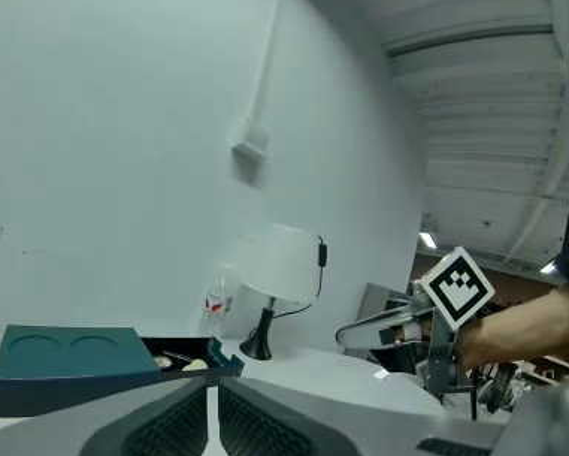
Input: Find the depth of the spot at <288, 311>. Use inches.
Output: 31.9 in.
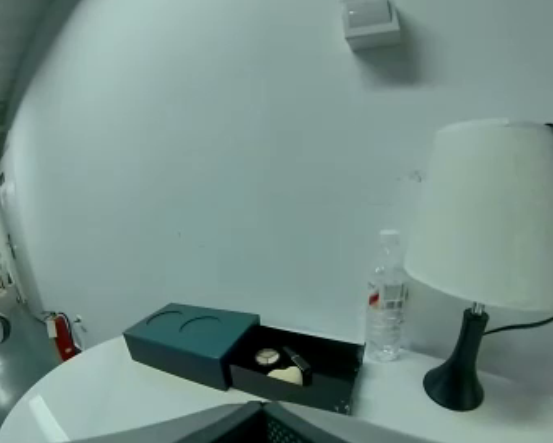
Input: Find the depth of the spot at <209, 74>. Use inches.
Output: 21.3 in.
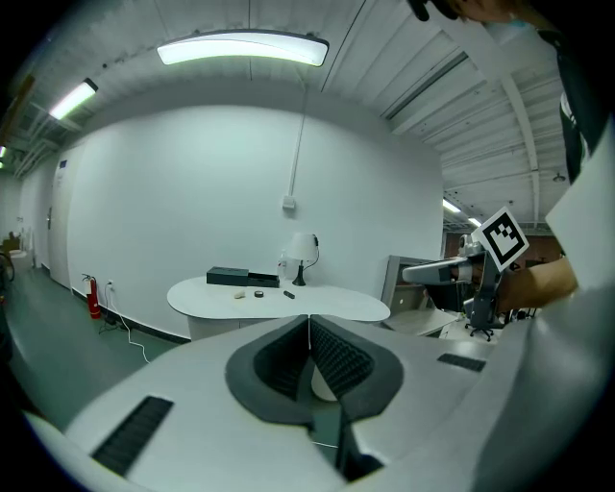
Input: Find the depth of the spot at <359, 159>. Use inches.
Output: 45.6 in.
